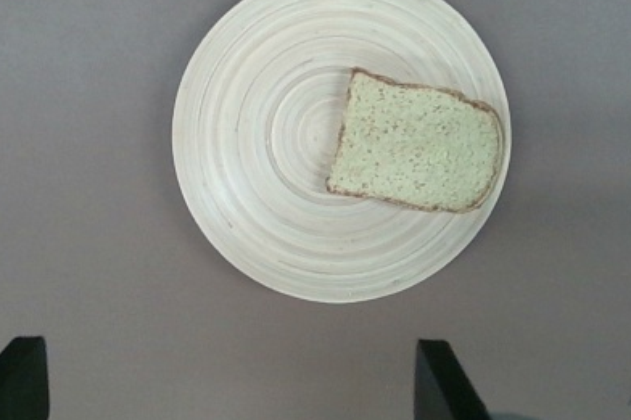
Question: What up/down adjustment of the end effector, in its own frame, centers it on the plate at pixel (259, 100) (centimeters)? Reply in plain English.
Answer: Shift 6.2 cm up.

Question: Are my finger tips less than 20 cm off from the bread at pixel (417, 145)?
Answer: no

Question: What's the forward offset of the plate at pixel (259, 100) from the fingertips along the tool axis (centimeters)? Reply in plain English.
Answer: 42.2 cm ahead.

